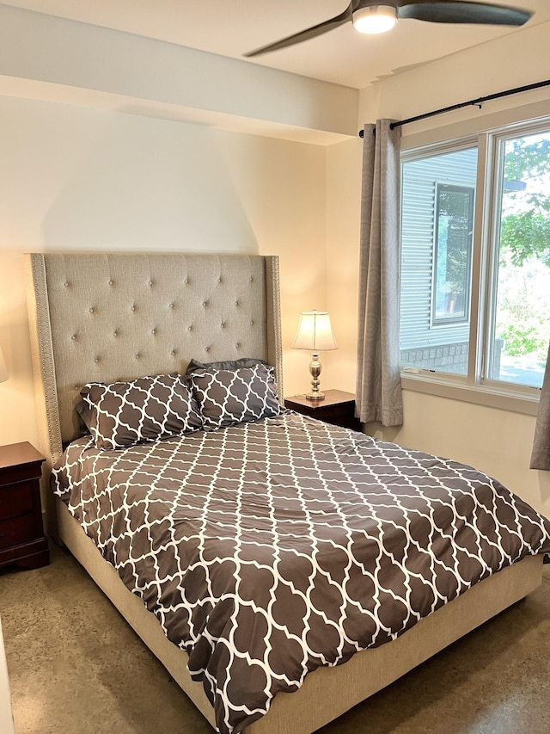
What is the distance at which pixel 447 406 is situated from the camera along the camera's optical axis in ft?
12.0

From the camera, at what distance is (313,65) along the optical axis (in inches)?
136

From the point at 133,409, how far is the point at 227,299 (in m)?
1.07

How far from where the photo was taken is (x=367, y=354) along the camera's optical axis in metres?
3.88

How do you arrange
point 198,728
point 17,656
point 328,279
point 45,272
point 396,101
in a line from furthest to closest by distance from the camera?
point 328,279
point 396,101
point 45,272
point 17,656
point 198,728

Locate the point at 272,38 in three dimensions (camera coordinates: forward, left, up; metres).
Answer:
(3.03, 0.01, 1.73)

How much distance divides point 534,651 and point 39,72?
3.37 m

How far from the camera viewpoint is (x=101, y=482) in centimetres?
266

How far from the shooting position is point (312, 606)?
5.84 feet

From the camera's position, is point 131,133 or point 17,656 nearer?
point 17,656

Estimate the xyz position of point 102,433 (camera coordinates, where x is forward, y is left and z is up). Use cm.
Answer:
(301, 90, -35)

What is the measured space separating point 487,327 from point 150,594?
2.42 meters

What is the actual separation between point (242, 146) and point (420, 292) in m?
1.54

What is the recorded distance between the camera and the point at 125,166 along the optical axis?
134 inches

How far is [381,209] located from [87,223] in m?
1.81

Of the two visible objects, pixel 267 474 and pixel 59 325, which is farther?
pixel 59 325

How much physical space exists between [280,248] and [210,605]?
2.88m

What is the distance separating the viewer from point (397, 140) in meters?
3.70

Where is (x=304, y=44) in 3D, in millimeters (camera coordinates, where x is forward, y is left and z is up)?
(3107, -160, 1740)

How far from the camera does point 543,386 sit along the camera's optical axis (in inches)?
117

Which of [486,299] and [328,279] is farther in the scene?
[328,279]

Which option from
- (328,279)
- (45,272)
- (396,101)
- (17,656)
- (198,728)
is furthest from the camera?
(328,279)

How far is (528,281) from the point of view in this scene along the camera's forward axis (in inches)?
126
